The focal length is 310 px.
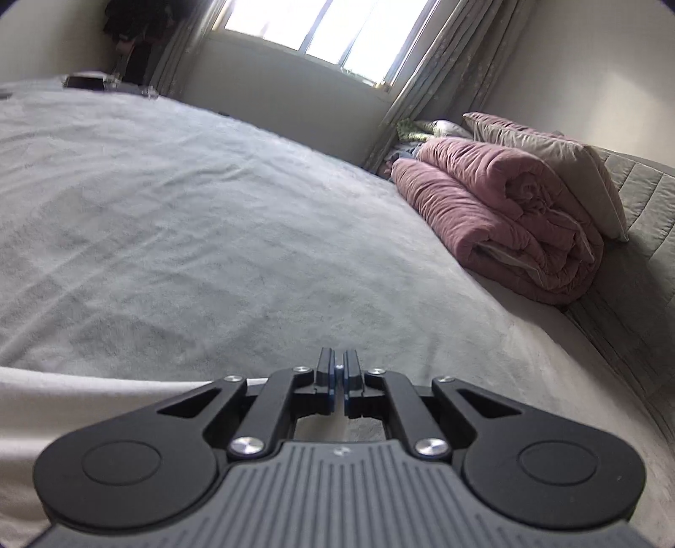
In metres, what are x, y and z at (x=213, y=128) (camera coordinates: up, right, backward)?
(0.400, -0.331, -0.710)

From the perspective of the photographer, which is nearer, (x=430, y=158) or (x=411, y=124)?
(x=430, y=158)

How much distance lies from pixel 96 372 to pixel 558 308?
93.8 centimetres

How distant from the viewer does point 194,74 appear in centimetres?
162.1

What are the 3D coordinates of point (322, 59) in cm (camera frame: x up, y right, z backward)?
(150.6, -11.4, -174.8)

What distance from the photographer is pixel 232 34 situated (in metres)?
1.540

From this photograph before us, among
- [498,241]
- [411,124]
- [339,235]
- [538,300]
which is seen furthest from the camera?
[411,124]

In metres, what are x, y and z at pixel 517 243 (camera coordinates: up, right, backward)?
(0.083, 0.388, -0.605)

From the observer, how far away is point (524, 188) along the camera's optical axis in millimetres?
585

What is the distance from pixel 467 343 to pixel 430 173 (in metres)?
0.647

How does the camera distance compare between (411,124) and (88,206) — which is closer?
(88,206)

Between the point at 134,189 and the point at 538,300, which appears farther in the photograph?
the point at 538,300

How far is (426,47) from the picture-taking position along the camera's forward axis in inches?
64.46

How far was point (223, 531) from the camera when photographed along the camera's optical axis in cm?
3.5

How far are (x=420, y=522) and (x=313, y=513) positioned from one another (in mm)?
17

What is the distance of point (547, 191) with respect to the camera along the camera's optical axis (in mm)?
593

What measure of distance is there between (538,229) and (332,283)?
22.35 inches

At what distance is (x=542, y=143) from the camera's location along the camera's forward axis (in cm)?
61.6

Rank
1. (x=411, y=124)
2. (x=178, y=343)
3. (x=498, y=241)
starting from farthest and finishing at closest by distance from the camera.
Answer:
(x=411, y=124) > (x=498, y=241) > (x=178, y=343)

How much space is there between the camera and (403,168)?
0.971 m

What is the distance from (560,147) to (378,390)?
2.517 feet

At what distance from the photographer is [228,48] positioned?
1.582 metres

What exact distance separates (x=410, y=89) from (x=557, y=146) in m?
1.429
